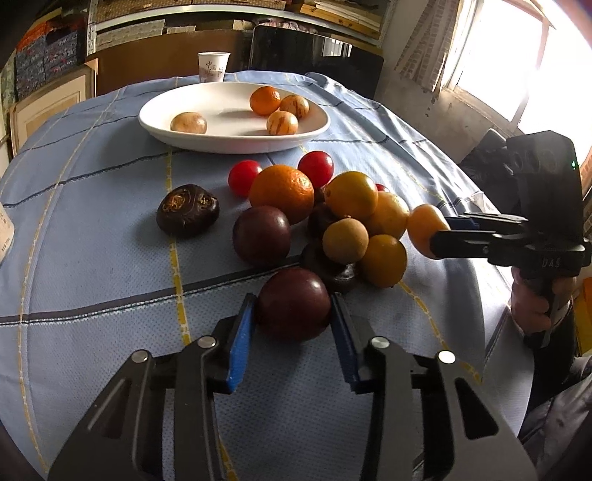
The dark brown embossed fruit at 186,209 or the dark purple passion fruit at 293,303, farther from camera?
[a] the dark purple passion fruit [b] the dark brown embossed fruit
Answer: b
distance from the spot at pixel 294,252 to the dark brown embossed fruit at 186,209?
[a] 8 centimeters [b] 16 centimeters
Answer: a
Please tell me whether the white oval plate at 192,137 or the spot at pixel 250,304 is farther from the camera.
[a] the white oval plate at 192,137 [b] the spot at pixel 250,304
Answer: a
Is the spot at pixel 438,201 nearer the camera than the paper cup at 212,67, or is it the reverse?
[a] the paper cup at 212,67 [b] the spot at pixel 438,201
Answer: b
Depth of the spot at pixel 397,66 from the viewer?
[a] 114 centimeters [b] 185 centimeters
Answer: a
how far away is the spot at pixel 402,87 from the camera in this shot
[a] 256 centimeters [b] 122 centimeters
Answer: b
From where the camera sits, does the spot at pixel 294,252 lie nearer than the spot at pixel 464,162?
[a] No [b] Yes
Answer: b
